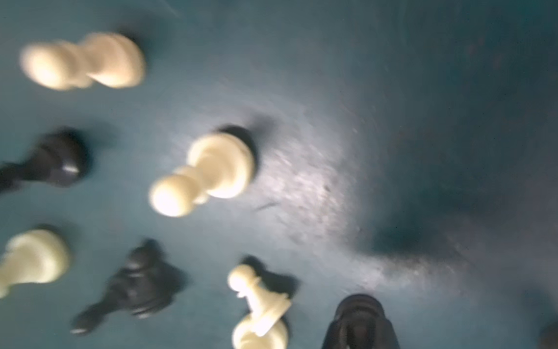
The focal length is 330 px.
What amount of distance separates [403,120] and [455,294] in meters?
0.064

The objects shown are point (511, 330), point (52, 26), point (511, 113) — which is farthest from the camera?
point (52, 26)

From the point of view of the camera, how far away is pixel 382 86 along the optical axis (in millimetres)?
101

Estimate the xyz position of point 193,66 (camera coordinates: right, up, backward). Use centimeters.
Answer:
(-2.8, 3.5, -12.2)

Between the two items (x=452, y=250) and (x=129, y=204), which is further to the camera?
(x=129, y=204)

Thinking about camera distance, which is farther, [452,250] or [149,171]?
[149,171]

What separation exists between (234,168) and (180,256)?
5.4 cm

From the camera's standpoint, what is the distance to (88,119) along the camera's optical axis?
14.5cm

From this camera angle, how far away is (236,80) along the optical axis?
11.8 centimetres

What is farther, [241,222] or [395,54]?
[241,222]

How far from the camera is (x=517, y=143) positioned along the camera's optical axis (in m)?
0.092

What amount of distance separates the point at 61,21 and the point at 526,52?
6.22 inches

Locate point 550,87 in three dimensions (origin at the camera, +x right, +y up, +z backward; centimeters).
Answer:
(8.1, 2.4, -8.3)

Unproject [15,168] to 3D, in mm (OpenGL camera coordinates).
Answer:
(-86, 2, -133)

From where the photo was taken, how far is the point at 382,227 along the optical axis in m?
0.116

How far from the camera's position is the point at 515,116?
0.293ft

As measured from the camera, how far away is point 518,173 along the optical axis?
0.094 metres

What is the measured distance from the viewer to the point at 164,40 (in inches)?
4.85

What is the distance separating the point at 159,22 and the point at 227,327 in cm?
11.7

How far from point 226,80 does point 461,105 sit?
0.260 ft

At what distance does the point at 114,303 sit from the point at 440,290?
0.130 metres

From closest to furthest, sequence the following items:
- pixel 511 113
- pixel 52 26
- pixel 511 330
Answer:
pixel 511 113, pixel 511 330, pixel 52 26

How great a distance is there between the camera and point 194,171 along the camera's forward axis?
0.107 m
